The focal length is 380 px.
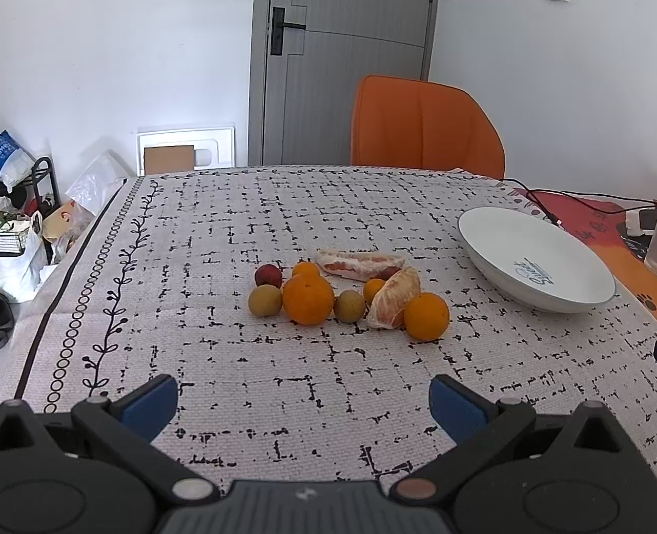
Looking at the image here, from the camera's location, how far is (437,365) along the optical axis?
0.273 metres

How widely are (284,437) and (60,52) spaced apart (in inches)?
74.37

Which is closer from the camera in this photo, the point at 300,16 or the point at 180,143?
the point at 300,16

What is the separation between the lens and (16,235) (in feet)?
3.810

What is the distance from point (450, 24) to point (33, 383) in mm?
1939

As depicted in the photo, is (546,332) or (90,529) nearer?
(90,529)

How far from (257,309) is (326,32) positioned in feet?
5.427

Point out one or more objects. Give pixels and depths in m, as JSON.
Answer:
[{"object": "small red fruit", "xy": [268, 275], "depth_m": 0.321}, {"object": "empty white plate", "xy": [535, 258], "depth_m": 0.431}, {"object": "orange chair", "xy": [424, 128], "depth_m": 0.933}, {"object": "rack", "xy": [47, 165], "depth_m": 1.409}]

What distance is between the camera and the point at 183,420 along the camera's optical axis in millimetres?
207

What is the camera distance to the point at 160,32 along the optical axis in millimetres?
1327

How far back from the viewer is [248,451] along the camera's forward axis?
19.7 centimetres

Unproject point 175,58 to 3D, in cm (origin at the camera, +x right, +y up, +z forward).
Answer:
(-66.3, 93.9, 141.4)

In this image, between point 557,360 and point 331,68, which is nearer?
point 557,360

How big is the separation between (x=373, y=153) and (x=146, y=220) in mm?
552

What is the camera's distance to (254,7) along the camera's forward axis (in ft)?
4.489

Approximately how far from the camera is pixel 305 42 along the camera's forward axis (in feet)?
4.982

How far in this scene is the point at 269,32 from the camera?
4.755ft

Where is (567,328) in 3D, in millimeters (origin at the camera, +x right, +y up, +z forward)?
(244, -58, 329)
